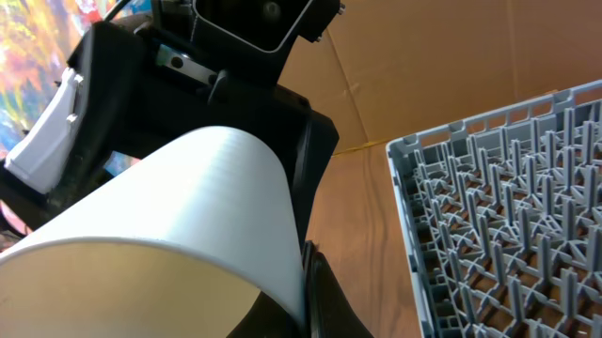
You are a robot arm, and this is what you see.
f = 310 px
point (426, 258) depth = 20 in
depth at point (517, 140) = 24 in
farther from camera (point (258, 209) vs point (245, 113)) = point (245, 113)
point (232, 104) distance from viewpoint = 6 in
